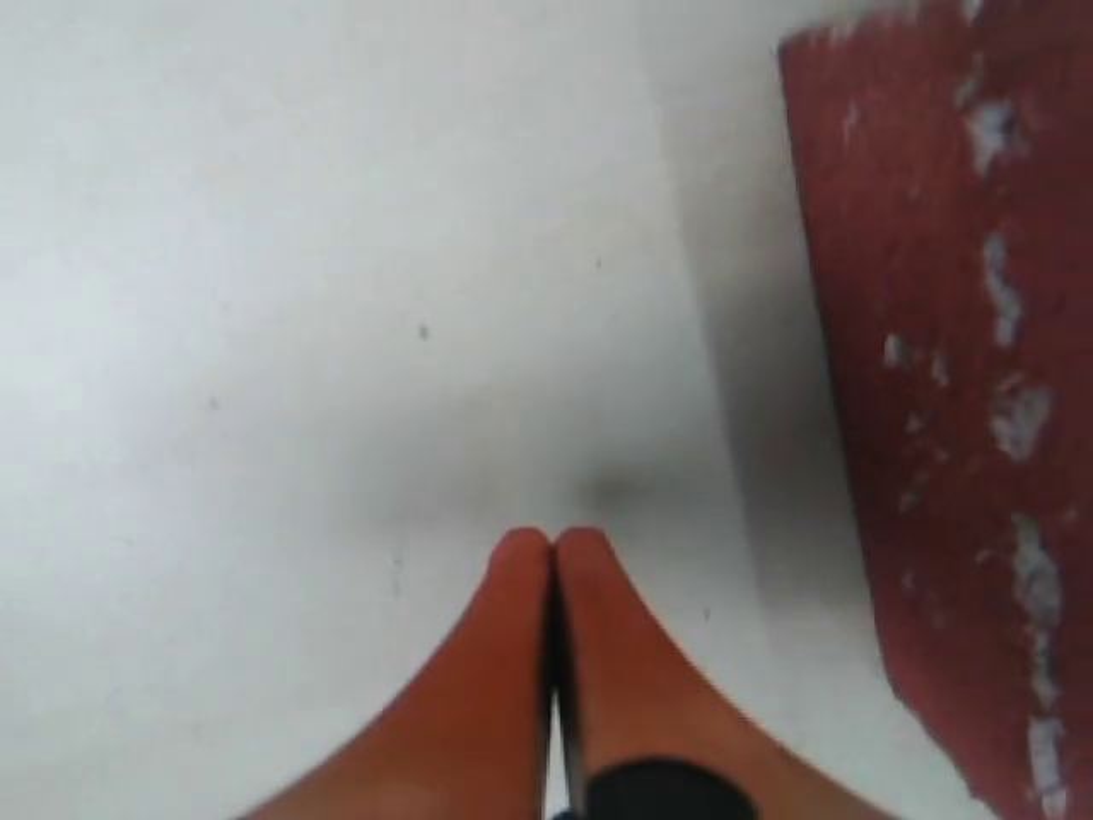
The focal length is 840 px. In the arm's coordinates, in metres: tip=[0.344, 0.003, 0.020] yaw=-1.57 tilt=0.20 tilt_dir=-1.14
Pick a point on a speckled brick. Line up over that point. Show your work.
Speckled brick: at (943, 226)
Spot straight below the gripper: (522, 507)
Offset right in the image ~ 0.041 m
Offset up in the image ~ 0.053 m
Image right, in the arm's axes = (cos(yaw), sin(yaw)) = (cos(-1.57), sin(-1.57)) = (0.001, -1.000)
Image up, in the arm's axes = (-sin(yaw), cos(yaw)) = (1.000, 0.001)
Move = offset right * image right + offset up * image up = 0.041 * (0.001, -1.000) + 0.053 * (1.000, 0.001) = (0.053, -0.041) m
Target = tip + move = (0.344, 0.003) + (0.053, -0.041) = (0.397, -0.038) m
Length of the move = sqrt(0.053**2 + (-0.041)**2) = 0.067 m
Lined up before moving (within 0.02 m)? 0.067 >= 0.02, so no
